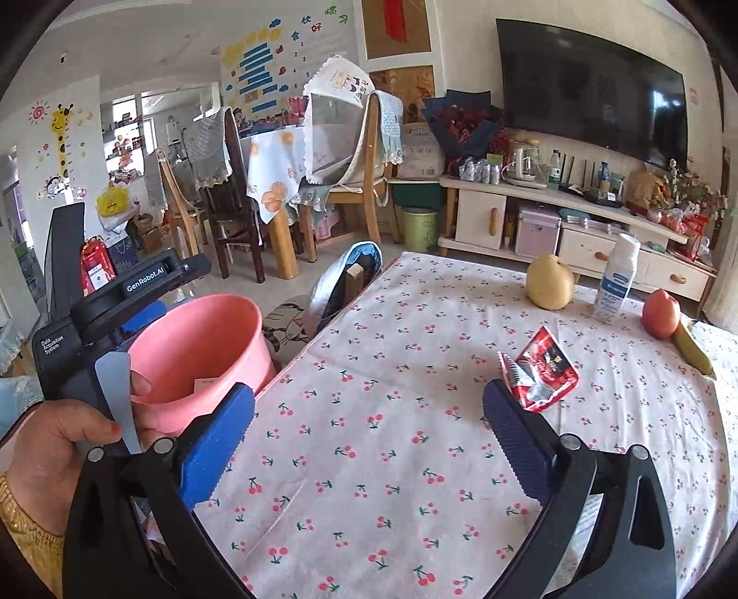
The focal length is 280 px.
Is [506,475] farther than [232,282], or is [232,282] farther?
[232,282]

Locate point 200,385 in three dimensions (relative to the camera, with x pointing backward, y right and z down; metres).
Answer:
(-0.381, -0.271, 0.128)

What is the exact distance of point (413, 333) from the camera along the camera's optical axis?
0.352 meters

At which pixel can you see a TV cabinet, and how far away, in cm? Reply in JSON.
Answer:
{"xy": [588, 249], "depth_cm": 107.2}

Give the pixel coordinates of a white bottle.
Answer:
(616,277)

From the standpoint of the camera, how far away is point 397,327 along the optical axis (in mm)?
364

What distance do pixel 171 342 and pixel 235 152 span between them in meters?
1.038

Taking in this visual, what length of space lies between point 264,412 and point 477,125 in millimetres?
1458

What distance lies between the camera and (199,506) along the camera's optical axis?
0.167 m

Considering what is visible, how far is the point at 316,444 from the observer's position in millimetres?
230

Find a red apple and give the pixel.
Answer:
(662, 314)

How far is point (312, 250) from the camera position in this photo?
1582 mm

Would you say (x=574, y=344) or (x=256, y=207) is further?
(x=256, y=207)

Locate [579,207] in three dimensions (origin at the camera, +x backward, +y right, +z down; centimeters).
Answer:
(-103.5, 99.8, -46.9)

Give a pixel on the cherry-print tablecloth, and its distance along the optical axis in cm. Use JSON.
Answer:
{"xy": [369, 484], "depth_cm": 19.6}

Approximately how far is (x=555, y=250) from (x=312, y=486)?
140.3 centimetres

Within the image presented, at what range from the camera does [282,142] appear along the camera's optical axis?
1097mm

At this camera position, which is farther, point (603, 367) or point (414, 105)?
point (414, 105)

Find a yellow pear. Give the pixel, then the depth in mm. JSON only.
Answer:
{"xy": [551, 281], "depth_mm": 338}

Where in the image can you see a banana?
(692, 350)

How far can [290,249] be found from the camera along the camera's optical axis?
4.628 feet

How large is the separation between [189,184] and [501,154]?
179.5cm

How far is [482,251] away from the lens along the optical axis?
136.1cm
